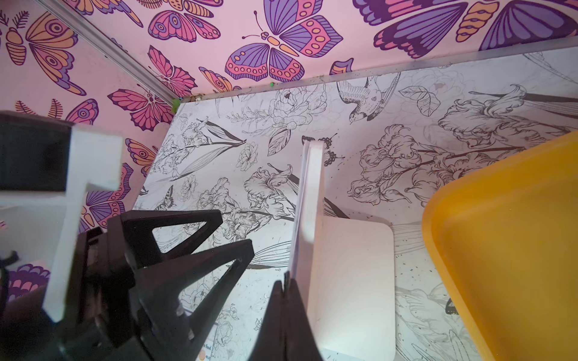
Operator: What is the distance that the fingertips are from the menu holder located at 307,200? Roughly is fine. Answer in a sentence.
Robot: The menu holder located at 307,200 sits 4cm from the gripper's fingertips.
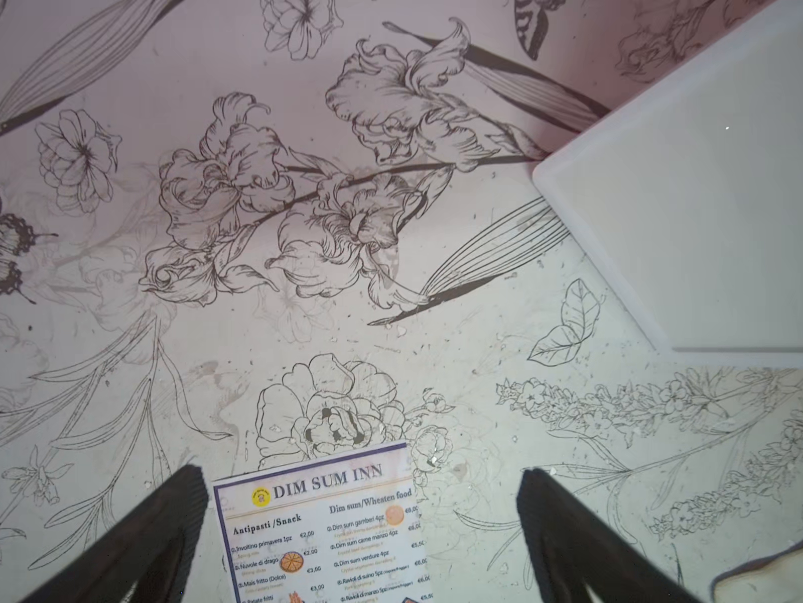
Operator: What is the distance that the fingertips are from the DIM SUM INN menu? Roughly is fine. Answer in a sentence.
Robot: The DIM SUM INN menu sits 18cm from the gripper's fingertips.
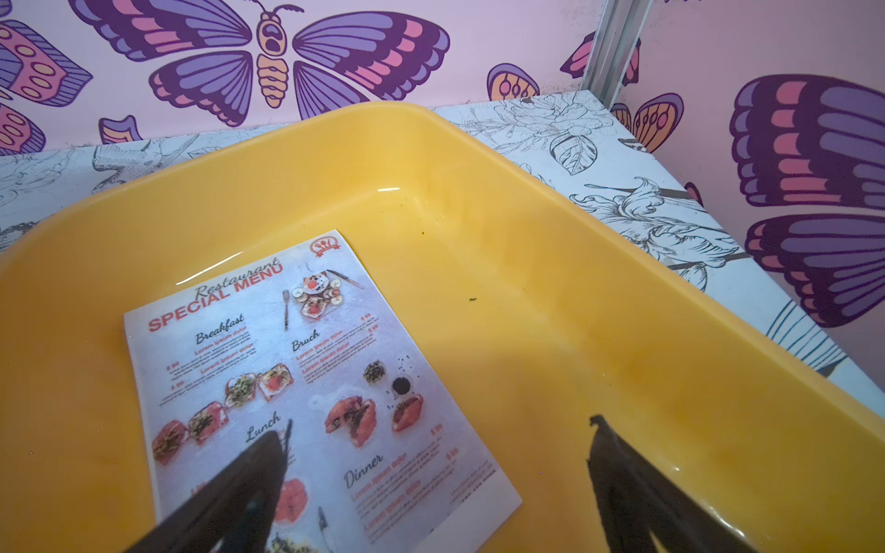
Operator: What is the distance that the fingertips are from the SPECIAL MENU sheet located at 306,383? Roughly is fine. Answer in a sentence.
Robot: The SPECIAL MENU sheet located at 306,383 sits 11cm from the gripper's fingertips.
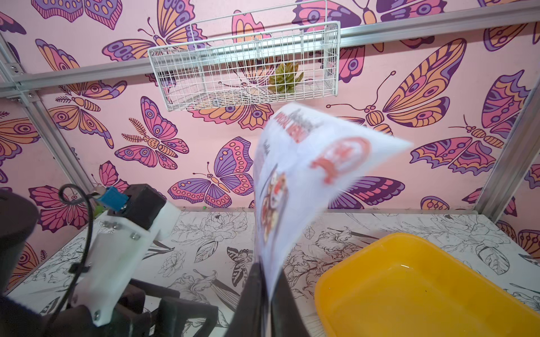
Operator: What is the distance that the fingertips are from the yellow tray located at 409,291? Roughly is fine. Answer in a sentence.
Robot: The yellow tray located at 409,291 sits 39cm from the gripper's fingertips.
